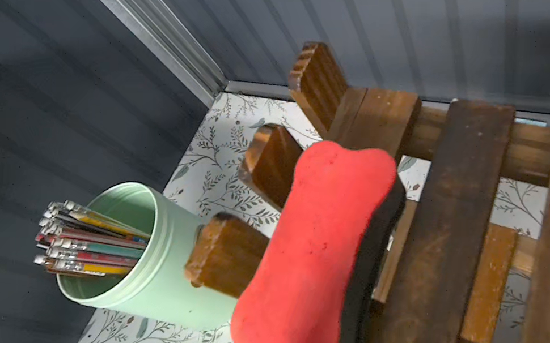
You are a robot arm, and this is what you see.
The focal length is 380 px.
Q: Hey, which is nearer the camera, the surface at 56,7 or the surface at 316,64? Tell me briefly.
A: The surface at 316,64, I think.
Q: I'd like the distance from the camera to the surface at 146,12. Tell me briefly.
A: Approximately 571 mm.
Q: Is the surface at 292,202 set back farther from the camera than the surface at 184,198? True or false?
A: False
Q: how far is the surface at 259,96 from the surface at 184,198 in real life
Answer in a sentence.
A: The distance is about 182 mm.
